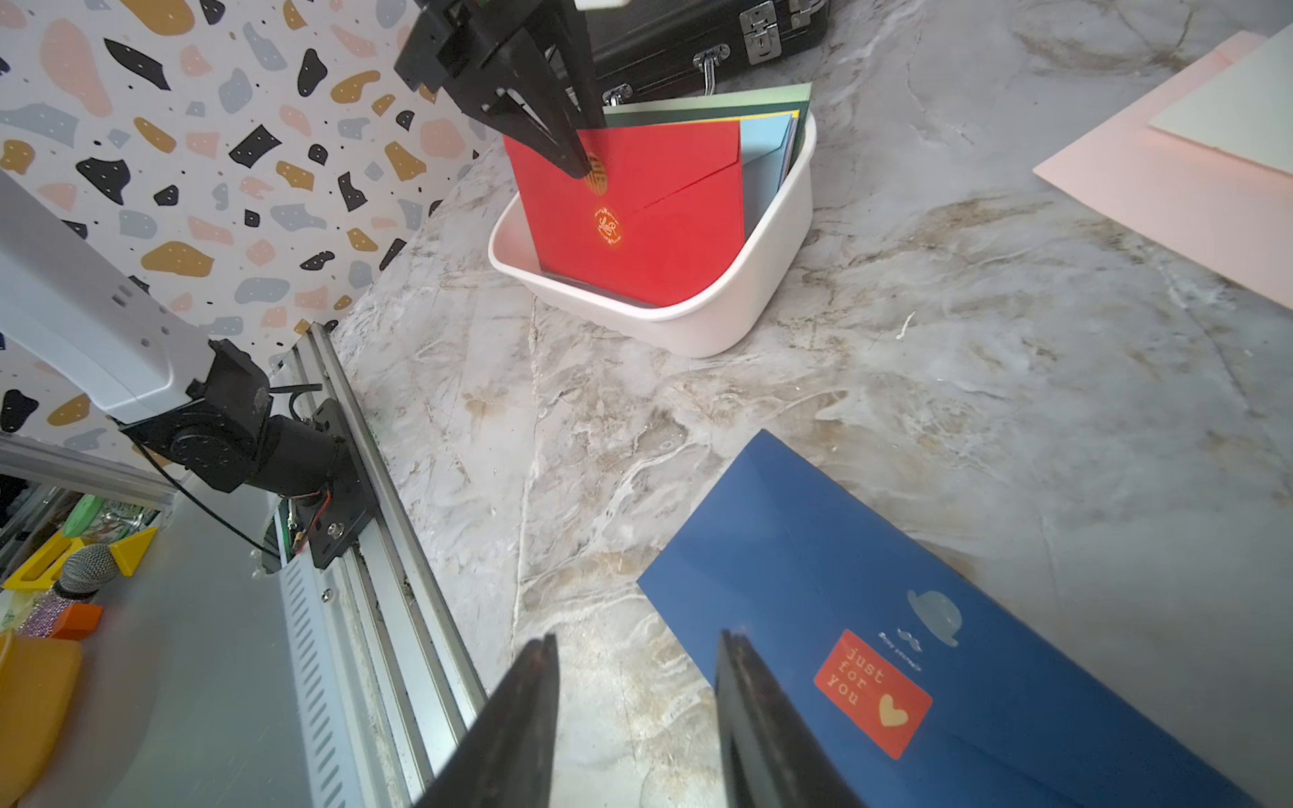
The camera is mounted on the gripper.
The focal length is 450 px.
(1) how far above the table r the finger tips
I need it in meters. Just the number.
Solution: 0.142
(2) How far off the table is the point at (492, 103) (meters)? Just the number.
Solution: 0.153
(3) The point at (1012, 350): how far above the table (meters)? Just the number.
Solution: 0.000
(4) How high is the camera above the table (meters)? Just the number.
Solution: 0.238
